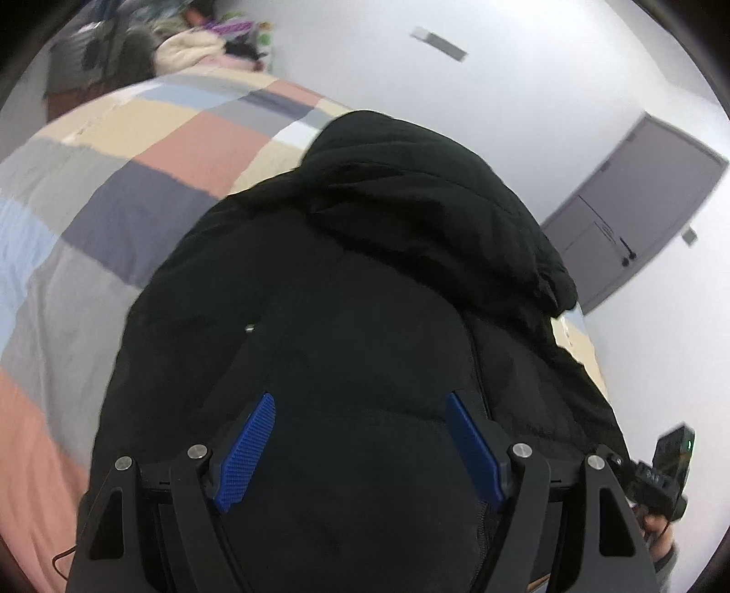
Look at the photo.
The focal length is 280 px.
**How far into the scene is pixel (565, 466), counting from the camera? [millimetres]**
62 mm

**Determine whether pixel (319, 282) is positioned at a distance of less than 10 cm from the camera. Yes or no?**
no

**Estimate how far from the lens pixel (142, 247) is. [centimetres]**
21.2 cm

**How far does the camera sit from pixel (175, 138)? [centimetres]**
32.2 cm

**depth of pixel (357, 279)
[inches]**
10.3 in

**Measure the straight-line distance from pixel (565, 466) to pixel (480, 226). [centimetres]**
24.9 cm

